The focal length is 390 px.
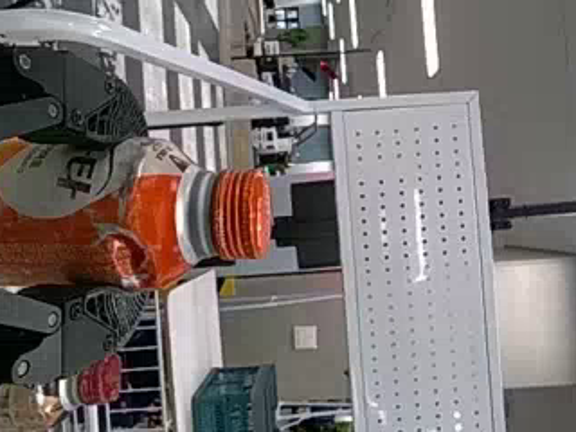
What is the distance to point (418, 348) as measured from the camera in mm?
496

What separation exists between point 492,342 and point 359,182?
0.266 meters

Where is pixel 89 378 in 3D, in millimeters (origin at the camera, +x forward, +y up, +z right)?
(296, -125, -153)

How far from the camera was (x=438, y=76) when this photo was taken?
12.725 ft

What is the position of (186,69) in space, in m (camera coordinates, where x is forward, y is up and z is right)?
(0.338, 0.128, -0.089)

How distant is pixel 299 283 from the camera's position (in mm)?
2143

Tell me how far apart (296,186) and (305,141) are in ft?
22.998

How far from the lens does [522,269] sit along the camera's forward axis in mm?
2065

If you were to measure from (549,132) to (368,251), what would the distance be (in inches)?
94.90

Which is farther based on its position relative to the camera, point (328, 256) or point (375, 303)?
point (328, 256)

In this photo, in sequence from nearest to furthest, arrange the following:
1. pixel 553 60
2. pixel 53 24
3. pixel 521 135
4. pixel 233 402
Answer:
pixel 53 24 → pixel 233 402 → pixel 553 60 → pixel 521 135

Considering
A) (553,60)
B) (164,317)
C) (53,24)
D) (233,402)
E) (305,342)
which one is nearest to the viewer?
(53,24)

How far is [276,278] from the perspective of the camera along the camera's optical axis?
7.074ft

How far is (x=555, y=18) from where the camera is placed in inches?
89.64

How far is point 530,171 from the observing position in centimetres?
248.9

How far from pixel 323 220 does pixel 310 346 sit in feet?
3.224

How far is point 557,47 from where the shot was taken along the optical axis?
89.38 inches

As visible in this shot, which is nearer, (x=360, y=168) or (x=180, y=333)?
(x=360, y=168)

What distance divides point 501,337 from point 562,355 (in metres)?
0.321

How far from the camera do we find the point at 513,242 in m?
2.552

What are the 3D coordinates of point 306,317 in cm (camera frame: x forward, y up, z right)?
(212.1, -55.3, 10.2)

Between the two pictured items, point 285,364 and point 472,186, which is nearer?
point 472,186

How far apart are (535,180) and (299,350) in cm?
179.7
